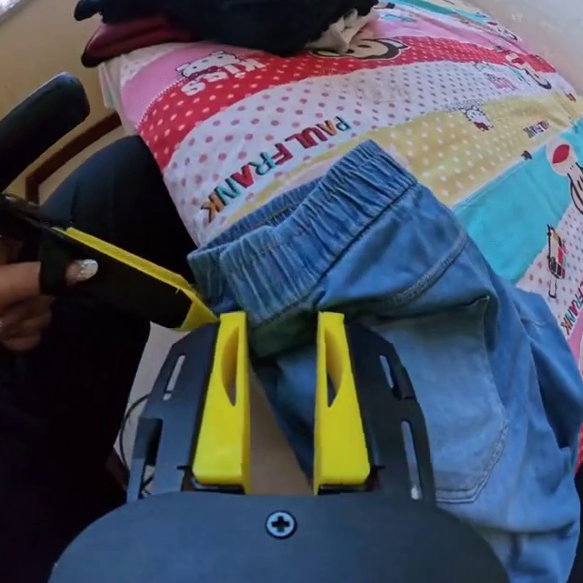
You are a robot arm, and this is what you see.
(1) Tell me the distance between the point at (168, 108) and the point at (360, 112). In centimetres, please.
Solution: Around 21.3 cm.
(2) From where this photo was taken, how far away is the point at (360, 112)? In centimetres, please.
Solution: Close to 23.5 cm.
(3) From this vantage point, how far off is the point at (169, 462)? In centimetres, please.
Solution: Depth: 5.5 cm.
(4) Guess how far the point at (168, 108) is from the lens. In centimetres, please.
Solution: Looks like 24.9 cm.
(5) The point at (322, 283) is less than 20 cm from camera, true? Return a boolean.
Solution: true
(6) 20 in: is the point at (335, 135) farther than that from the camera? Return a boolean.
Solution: false
